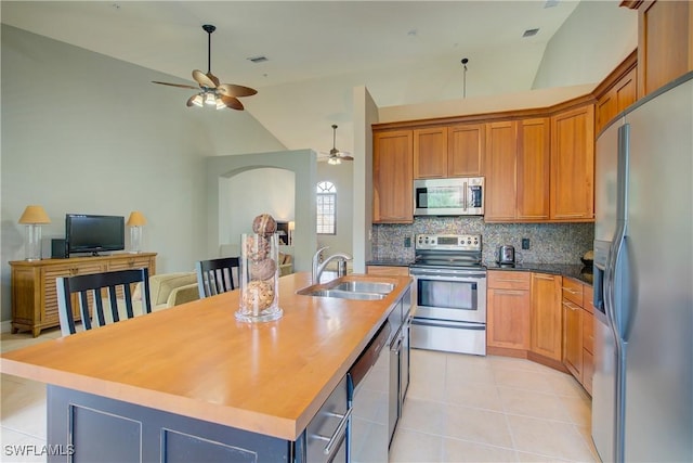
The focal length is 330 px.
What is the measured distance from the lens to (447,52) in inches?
194

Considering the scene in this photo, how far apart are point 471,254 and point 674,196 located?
2771 millimetres

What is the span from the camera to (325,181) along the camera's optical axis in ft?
36.5

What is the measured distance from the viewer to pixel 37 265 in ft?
12.4

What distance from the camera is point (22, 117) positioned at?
4.05 metres

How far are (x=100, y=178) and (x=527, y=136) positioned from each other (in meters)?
5.88

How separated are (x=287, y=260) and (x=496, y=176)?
4.72 metres

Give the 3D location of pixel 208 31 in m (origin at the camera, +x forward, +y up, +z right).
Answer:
(4.27, 2.62, -1.82)

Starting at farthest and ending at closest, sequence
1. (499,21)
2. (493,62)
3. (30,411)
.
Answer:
(493,62) > (499,21) > (30,411)

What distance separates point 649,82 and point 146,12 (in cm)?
486

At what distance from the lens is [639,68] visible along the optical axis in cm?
183

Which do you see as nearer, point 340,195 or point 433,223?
point 433,223

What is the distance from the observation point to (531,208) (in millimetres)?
3473

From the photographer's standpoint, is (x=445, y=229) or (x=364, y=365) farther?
(x=445, y=229)

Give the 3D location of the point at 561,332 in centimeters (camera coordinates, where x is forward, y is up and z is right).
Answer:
(298, -92, 197)

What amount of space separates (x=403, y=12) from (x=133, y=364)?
4372 mm

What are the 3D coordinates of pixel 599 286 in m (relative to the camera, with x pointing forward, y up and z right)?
(1.71, -0.29, 1.33)

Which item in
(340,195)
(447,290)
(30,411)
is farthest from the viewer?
(340,195)

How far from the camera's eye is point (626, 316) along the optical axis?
139cm

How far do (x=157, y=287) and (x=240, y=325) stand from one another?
7.19 feet

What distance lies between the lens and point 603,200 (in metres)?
1.72

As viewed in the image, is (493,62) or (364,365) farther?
(493,62)

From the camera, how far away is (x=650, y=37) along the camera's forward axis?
1729 mm
